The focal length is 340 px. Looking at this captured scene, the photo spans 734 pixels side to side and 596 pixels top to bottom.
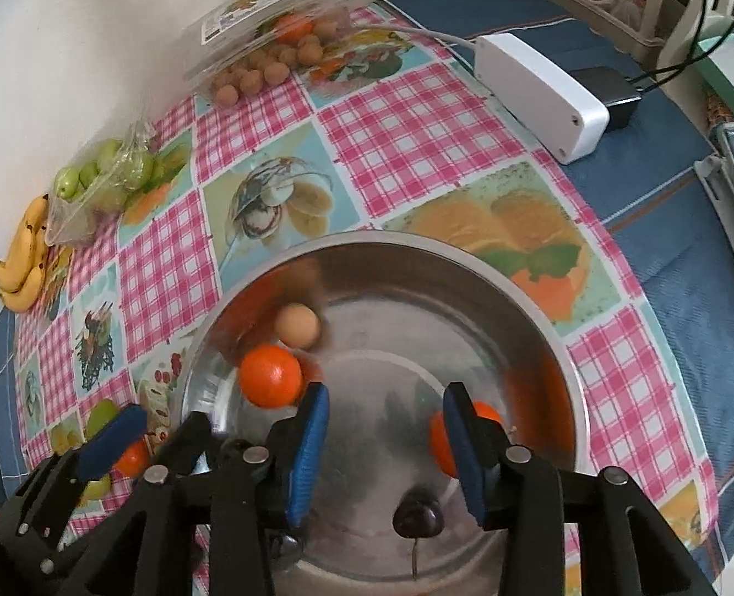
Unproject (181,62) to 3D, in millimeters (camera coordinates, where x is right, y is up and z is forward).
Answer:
(-236, 295, 300)

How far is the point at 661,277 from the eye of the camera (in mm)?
156

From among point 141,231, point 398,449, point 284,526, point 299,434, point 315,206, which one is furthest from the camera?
point 141,231

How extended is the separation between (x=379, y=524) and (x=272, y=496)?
5.23 inches

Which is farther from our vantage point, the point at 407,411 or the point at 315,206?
the point at 315,206

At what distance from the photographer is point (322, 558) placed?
6.46 inches

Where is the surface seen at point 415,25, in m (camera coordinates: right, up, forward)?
(0.047, 0.293, 0.273)

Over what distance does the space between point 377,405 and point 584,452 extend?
11.5 centimetres

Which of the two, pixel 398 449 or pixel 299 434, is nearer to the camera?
pixel 299 434

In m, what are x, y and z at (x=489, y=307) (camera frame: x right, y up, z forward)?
(0.062, -0.005, 0.163)

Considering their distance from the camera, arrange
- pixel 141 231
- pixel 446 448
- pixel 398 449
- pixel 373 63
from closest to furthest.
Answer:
pixel 446 448, pixel 398 449, pixel 373 63, pixel 141 231

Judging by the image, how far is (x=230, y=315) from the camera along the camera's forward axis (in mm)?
193

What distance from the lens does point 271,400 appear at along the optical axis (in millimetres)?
178

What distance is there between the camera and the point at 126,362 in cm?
24.6

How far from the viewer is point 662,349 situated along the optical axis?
5.71 inches

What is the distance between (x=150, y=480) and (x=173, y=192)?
0.958ft

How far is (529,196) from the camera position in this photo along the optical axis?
0.635 feet

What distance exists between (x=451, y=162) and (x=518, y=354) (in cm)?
13.6

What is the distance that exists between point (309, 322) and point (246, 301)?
1.63 inches

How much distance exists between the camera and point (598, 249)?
0.173 meters

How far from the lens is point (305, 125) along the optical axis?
255 mm

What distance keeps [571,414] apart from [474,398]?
0.055m

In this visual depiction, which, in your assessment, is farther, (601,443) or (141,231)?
(141,231)
